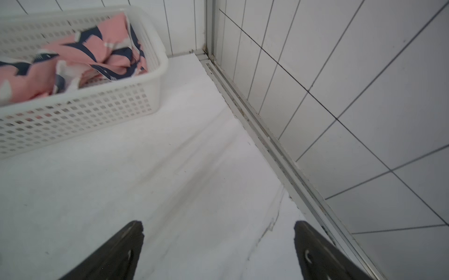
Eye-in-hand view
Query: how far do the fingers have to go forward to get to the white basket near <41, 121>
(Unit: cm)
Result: Around 15.3 centimetres.
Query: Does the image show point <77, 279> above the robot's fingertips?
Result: No.
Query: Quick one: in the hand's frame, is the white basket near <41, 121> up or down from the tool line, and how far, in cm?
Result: 0.7 centimetres up.
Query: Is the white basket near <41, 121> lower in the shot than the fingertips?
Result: No.
